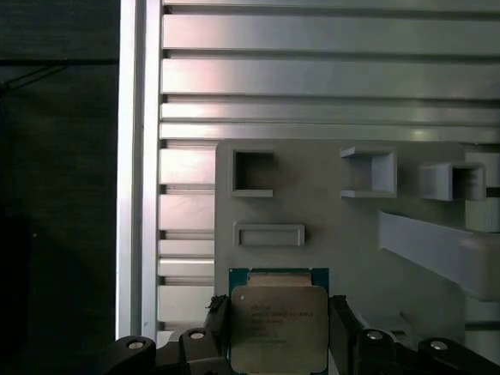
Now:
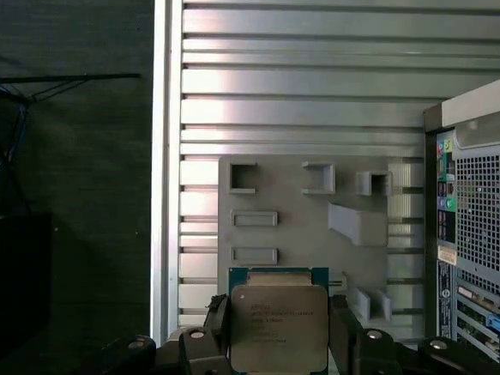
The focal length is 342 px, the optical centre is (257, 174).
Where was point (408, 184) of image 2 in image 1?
[493, 184]
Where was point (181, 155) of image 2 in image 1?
[161, 141]
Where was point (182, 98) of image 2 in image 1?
[162, 57]
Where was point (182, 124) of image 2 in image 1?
[162, 96]
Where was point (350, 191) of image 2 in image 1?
[411, 194]
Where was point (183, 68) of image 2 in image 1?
[163, 13]
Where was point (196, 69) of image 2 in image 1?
[182, 15]
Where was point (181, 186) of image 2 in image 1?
[161, 186]
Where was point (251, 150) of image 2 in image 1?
[264, 133]
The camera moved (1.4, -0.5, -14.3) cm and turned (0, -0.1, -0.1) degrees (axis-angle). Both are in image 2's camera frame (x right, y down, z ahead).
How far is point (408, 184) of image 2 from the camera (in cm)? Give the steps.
Match in image 1: (493, 184)
Lens distortion: small
With the camera's turn undone = (493, 184) rotated by (0, 0.1, 0.1) degrees = (494, 184)
Shift in x = 494 − 408 = 86 px
Pixels from centre = 494 − 257 = 237 px
Depth = (focal length × move right − pixels from centre × move ahead) / shift = (342 × 1.4 − 237 × (-14.3)) / 86 = (478.8 − (-3389.1)) / 86 = 3867.9 / 86 = 45.0 cm
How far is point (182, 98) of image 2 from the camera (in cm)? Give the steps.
Match in image 1: (162, 57)
Lens distortion: small
With the camera's turn undone = (162, 57) rotated by (0, 0.1, 0.1) degrees = (163, 57)
Shift in y = 57 − 98 = -41 px
Pixels from centre = 57 − 174 = -117 px
Depth = (focal length × move down − pixels from centre × move ahead) / shift = (342 × (-0.5) − (-117) × (-14.3)) / (-41) = (-171 − 1673.1) / (-41) = -1844.1 / (-41) = 45.0 cm
